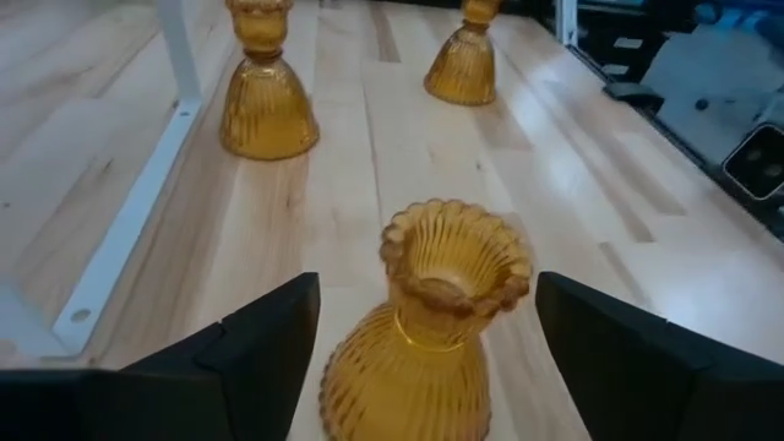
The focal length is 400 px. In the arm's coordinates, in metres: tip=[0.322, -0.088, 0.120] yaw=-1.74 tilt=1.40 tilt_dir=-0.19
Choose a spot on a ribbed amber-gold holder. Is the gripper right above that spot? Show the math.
Ribbed amber-gold holder: pixel (404, 381)
Spot straight below the gripper: (420, 354)
Offset right in the image: about -0.003 m
Offset up in the image: about 0.001 m
Image right, in the arm's axes = (cos(yaw), sin(yaw)) = (cos(-1.74), sin(-1.74)) = (-0.168, -0.986)
Image up, in the arm's axes = (-sin(yaw), cos(yaw)) = (0.986, -0.168)
Move = offset right * image right + offset up * image up = -0.003 * (-0.168, -0.986) + 0.001 * (0.986, -0.168) = (0.001, 0.003) m
Goal = tip + move = (0.322, -0.088) + (0.001, 0.003) = (0.323, -0.085) m
Distance to move = sqrt(0.001^2 + 0.003^2) = 0.003 m
Lined up (within 0.02 m)? 0.003 < 0.02, so yes
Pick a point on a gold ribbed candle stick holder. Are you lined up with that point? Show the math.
Gold ribbed candle stick holder: pixel (461, 75)
Spot straight below the gripper: (420, 354)
Offset right in the image: about 0.047 m
Offset up in the image: about 0.293 m
Image right, in the arm's axes = (cos(yaw), sin(yaw)) = (cos(-1.74), sin(-1.74)) = (-0.168, -0.986)
Image up, in the arm's axes = (-sin(yaw), cos(yaw)) = (0.986, -0.168)
Move = offset right * image right + offset up * image up = 0.047 * (-0.168, -0.986) + 0.293 * (0.986, -0.168) = (0.281, -0.096) m
Goal = tip + move = (0.322, -0.088) + (0.281, -0.096) = (0.603, -0.184) m
Distance to move = sqrt(0.281^2 + (-0.096)^2) = 0.297 m
Lined up (within 0.02 m)? 0.297 >= 0.02, so no
